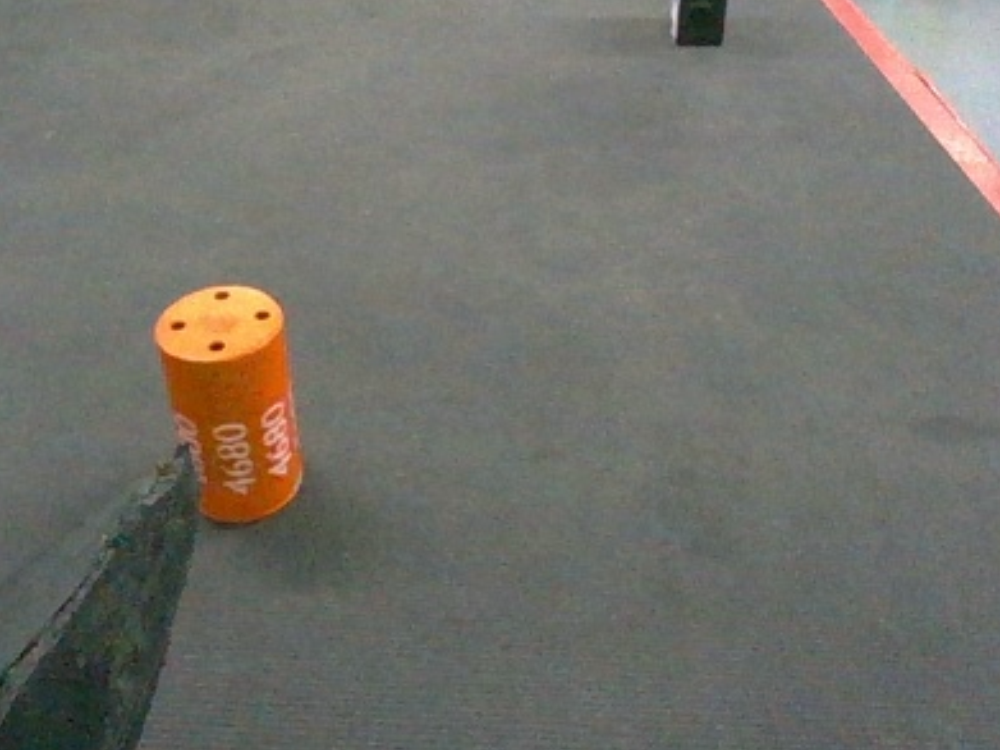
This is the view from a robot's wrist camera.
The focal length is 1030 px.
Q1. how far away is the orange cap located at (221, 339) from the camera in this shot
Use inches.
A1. 14.0in

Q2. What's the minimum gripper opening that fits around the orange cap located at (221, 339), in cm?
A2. 4.1cm

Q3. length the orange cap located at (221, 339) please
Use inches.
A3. 3.5in

